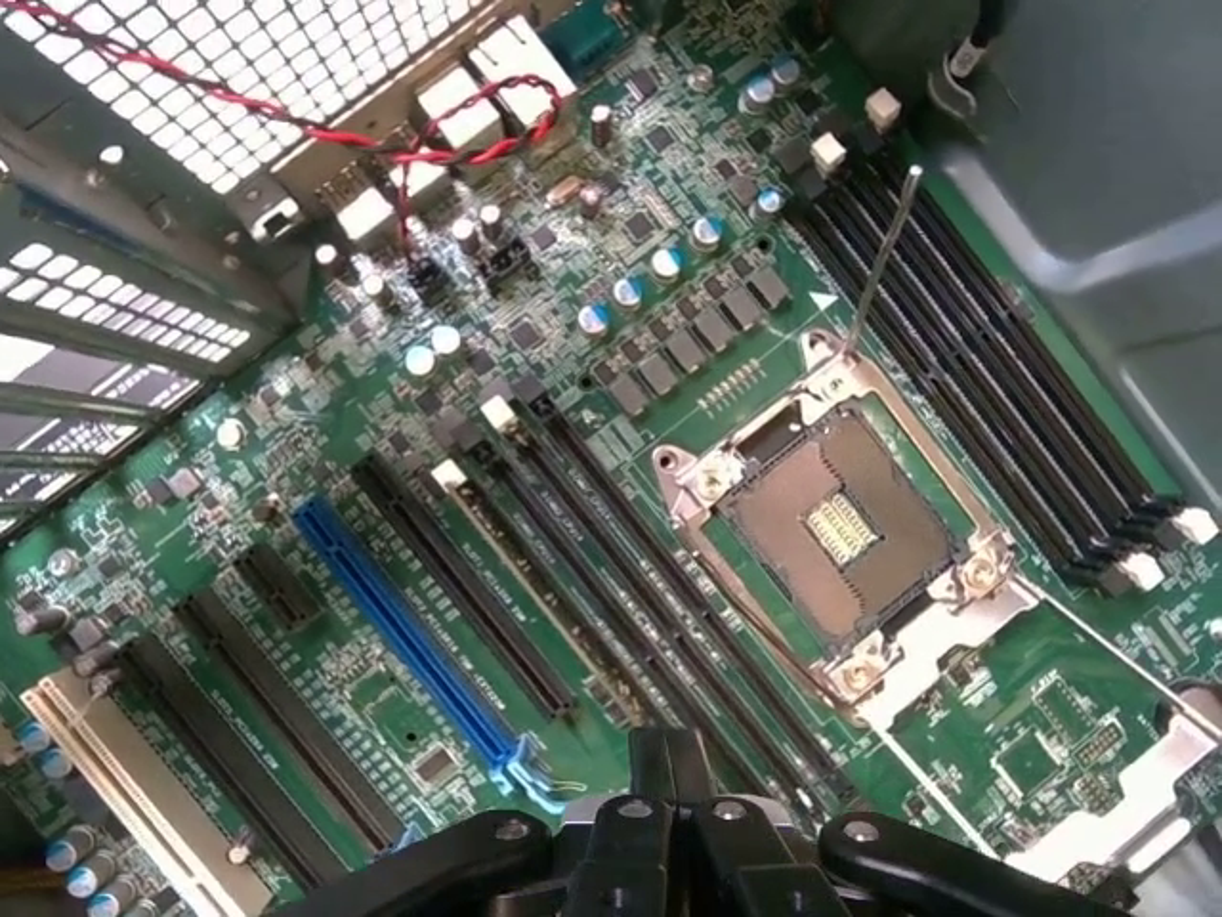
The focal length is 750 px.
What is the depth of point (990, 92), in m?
0.197
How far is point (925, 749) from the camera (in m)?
0.224
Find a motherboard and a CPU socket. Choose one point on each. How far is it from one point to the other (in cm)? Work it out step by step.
Motherboard: pixel (365, 671), depth: about 21.5 cm
CPU socket: pixel (841, 507), depth: about 22.2 cm
Difference across the image: about 14.6 cm
Depth difference = 22.2 - 21.5 = 0.7 cm
Total distance = sqrt(difference across the image^2 + depth difference^2) = sqrt(14.6^2 + 0.7^2) = 14.6 cm
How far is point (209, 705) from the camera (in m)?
0.211
